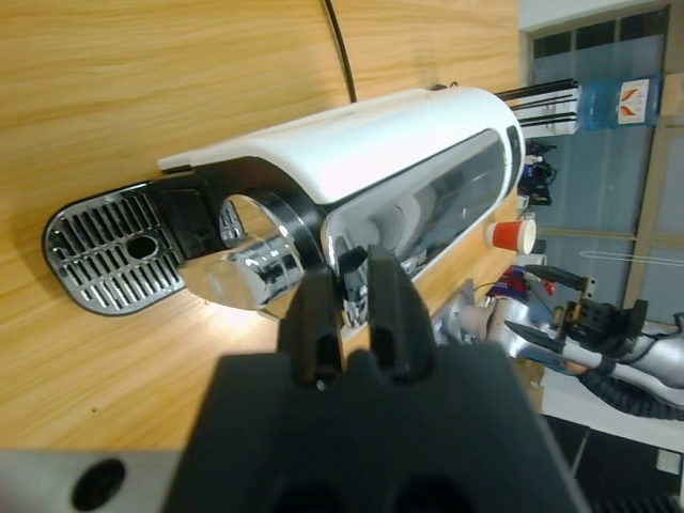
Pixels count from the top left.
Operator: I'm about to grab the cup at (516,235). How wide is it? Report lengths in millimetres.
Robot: Best guess: 63 mm.
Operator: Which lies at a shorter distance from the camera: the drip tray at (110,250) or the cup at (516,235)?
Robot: That's the drip tray.
